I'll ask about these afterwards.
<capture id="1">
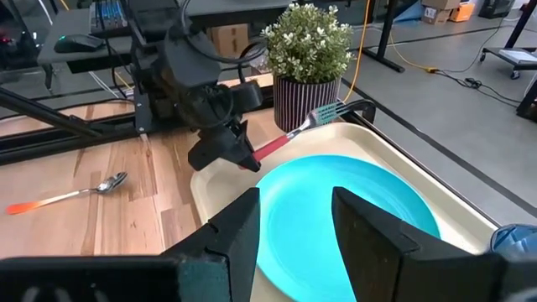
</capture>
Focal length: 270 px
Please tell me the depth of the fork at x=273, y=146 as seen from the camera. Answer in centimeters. 43.8 centimeters, roughly.
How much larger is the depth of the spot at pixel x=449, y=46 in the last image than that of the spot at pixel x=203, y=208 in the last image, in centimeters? The spot at pixel x=449, y=46 in the last image is farther by 323.1 centimeters.
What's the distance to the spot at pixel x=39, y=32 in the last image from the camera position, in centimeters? Looks like 253.6 centimeters.
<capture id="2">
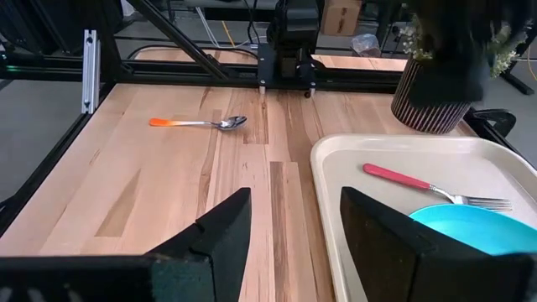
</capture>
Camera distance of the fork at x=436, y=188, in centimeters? It's about 39.6 centimeters away.
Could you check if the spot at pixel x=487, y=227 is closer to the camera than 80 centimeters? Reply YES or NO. YES.
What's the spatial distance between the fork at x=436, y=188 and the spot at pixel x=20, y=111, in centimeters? It comes to 69.6 centimeters.
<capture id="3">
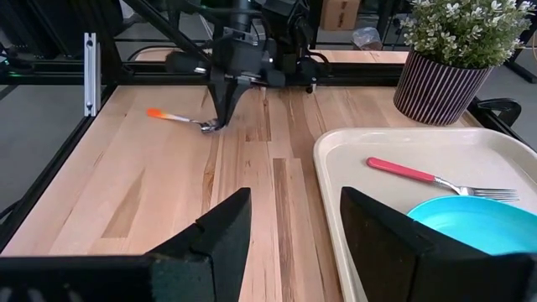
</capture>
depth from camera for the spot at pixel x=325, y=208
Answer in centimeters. Close to 34.0 centimeters.
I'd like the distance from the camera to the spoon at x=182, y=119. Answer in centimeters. Somewhere near 48.5 centimeters.
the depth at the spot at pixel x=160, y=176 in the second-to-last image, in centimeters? Depth: 38.8 centimeters.
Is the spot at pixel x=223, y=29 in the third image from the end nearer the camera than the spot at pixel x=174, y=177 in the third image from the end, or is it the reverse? The spot at pixel x=174, y=177 in the third image from the end is the nearer one.
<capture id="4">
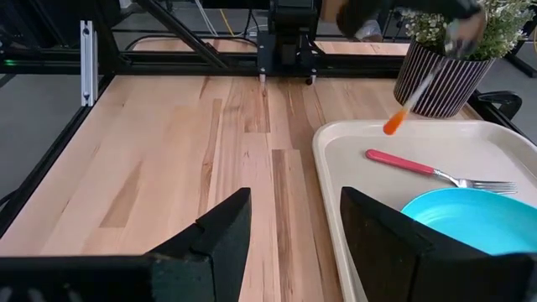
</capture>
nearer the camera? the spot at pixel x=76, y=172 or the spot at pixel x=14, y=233 The spot at pixel x=14, y=233, I think.
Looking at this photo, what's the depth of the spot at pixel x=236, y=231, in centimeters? The spot at pixel x=236, y=231 sits about 7.9 centimeters away.
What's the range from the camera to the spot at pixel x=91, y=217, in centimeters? I'd estimate 32.6 centimeters.
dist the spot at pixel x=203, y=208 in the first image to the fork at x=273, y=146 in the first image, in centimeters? Around 14.4 centimeters.
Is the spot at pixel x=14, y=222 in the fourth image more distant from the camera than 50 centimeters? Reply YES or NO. NO.
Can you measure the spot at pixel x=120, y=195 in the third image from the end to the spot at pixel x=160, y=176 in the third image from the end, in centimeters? About 5.7 centimeters.
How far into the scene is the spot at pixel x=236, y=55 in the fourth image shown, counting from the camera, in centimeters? Depth: 59.0 centimeters.
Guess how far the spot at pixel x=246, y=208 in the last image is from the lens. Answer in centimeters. It's 9.0 centimeters away.
